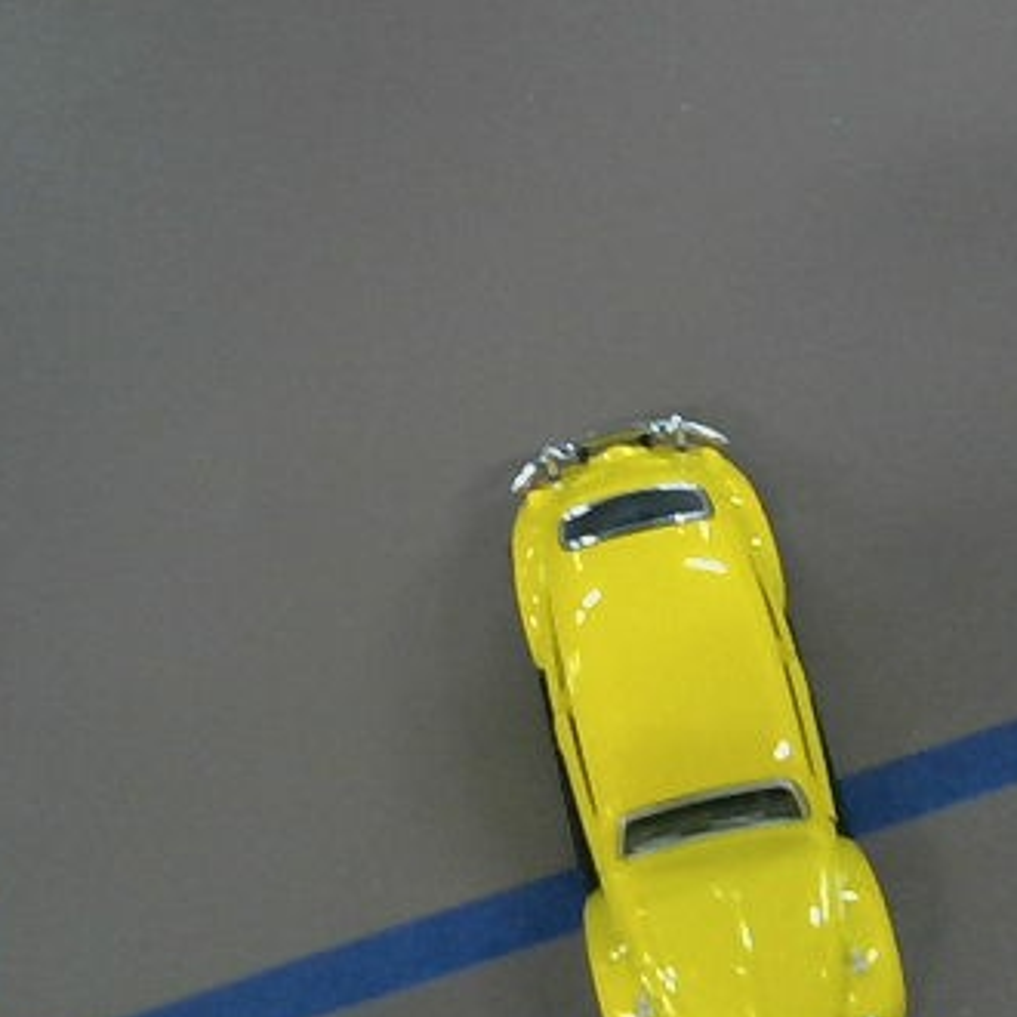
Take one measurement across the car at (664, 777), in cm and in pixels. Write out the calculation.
Real size: about 4.3 cm
Endpoints: (566, 802), (820, 739)
Size in pixels = sqrt((820 - 566)^2 + (802 - 739)^2) = 262 px
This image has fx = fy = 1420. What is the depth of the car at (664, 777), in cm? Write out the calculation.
Depth = focal length * real size / size in pixels = 1420 * 4.3 / 262 = 23.3 cm
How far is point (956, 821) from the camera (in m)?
0.243
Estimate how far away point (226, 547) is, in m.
0.282
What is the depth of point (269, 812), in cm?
25.9
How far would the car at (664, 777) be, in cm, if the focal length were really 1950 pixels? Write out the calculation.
Depth = focal length * real size / size in pixels = 1950 * 4.3 / 262 = 32.0 cm
